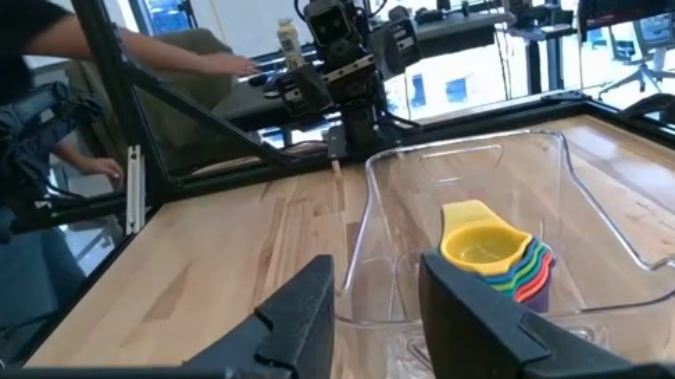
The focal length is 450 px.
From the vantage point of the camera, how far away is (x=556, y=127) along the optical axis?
0.709m

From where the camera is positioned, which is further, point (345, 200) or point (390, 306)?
point (345, 200)

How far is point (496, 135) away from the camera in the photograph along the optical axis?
0.696 m

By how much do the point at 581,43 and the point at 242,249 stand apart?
2.469 m

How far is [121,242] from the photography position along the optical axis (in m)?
0.649

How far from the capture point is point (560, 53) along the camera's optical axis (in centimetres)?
270.4

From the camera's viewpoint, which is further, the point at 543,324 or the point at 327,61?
the point at 327,61

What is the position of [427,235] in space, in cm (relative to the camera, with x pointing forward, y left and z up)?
(48.4, -9.7, -5.0)

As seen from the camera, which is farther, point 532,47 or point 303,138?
point 532,47

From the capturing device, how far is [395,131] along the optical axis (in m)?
0.768

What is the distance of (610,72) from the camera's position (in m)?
3.019

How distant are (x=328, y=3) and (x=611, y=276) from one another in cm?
41.6

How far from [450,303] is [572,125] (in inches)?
28.13

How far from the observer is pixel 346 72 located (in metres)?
0.563

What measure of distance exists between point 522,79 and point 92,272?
2852 millimetres

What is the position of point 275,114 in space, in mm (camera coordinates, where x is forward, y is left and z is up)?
(1121, 153, 186)

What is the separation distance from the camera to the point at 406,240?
1.591 ft

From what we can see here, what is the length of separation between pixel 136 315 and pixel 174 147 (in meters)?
1.133

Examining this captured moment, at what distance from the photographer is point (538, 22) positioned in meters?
2.586

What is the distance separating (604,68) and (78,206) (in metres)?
3.260

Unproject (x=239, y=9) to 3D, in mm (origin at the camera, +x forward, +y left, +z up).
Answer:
(3173, 688, 1268)

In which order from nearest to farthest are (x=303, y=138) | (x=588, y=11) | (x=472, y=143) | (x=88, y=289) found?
1. (x=88, y=289)
2. (x=472, y=143)
3. (x=303, y=138)
4. (x=588, y=11)

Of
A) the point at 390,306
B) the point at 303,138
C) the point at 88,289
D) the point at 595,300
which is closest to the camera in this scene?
the point at 595,300
